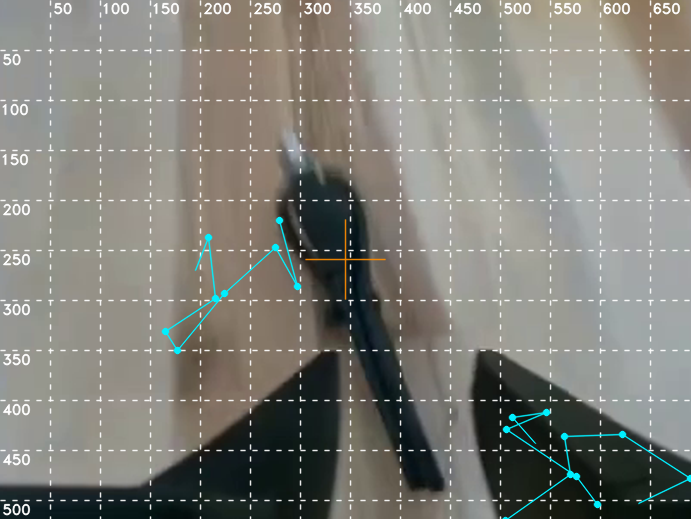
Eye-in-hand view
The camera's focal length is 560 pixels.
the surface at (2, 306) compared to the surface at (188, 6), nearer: The surface at (2, 306)
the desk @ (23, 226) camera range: 20 cm
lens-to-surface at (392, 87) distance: 22 cm
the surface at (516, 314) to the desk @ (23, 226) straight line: 17 cm
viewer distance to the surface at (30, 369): 17 cm
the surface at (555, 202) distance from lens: 19 cm
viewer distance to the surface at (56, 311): 18 cm
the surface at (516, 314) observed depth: 17 cm
